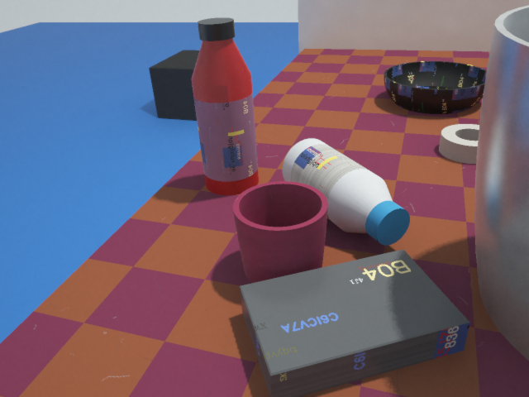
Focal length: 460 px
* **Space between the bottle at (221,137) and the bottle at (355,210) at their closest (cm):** 3
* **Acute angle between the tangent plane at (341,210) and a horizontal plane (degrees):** 81
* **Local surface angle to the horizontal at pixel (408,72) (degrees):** 75
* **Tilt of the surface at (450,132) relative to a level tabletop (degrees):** 1
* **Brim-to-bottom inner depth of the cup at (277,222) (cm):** 5
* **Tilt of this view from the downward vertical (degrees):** 60
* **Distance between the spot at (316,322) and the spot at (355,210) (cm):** 11
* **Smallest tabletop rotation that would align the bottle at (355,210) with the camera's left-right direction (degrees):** 63
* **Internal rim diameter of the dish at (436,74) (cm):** 13
